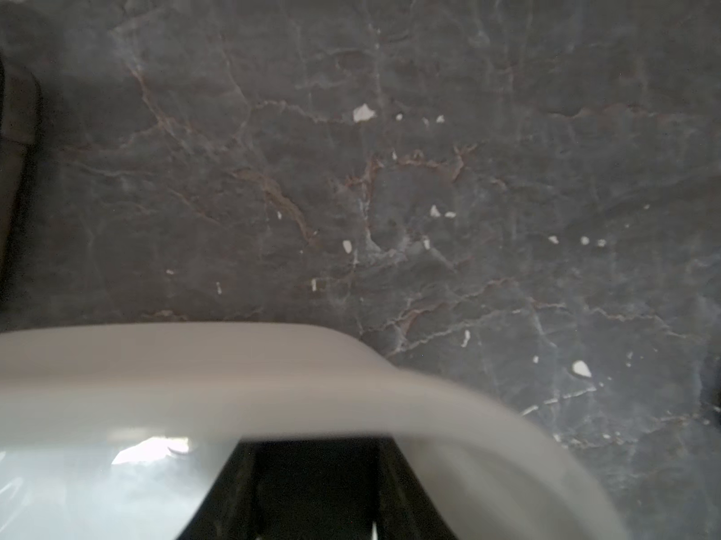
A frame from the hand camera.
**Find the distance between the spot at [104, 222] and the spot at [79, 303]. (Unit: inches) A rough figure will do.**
roughly 1 in

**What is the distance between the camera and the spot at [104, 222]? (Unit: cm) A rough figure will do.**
roughly 8 cm

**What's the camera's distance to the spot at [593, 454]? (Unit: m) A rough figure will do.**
roughly 0.14 m

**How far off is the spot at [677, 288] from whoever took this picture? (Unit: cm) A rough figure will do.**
roughly 14 cm

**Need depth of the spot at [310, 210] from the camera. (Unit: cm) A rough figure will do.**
roughly 9 cm

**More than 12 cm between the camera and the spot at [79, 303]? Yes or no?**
no

